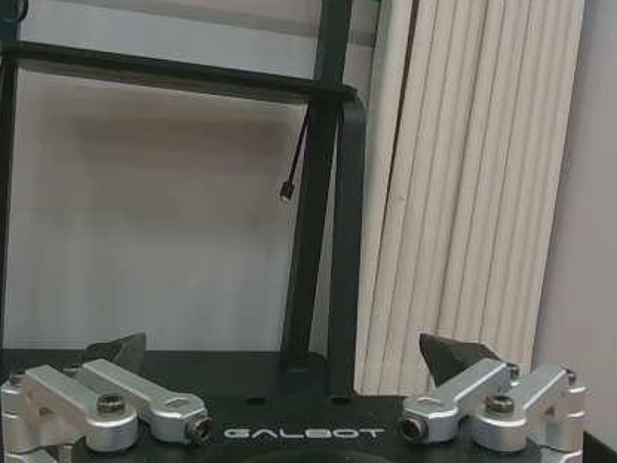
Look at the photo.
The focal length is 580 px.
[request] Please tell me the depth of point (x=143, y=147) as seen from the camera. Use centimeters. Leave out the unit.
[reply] 102.0
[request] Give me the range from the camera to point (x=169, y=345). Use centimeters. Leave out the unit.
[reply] 110.1
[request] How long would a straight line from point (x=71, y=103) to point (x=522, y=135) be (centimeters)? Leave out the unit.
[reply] 80.4
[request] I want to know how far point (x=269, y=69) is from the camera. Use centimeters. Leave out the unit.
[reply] 106.2
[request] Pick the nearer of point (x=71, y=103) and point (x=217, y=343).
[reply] point (x=71, y=103)
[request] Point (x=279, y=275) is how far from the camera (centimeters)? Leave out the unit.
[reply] 114.5
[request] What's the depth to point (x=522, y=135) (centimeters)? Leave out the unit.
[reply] 107.7
